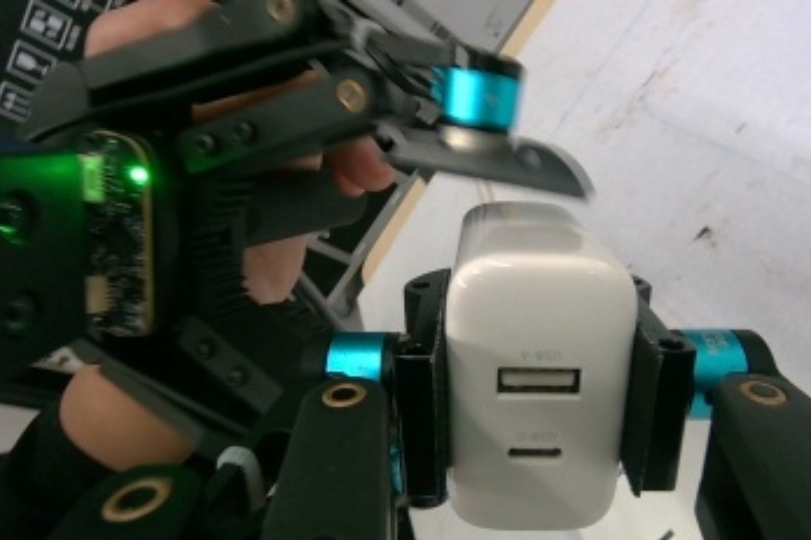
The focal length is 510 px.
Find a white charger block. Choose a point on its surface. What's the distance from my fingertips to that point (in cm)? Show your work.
Where the fingertips would meet: at (509, 309), depth ≈ 11.2 cm
White charger block: at (543, 298), depth ≈ 8.1 cm
Ahead = object depth - fingertip depth = 8.1 - 11.2 = -3.1 cm
Right of the fingertips ≈ 0.3 cm
Down from the fingertips ≈ -0.4 cm
Distance = √(ahead² + right² + down²) = √((-3.1)² + 0.3² + (-0.4)²) = 3.1 cm
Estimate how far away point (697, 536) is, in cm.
17.2
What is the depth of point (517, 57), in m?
0.476
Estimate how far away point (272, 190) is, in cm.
16.3
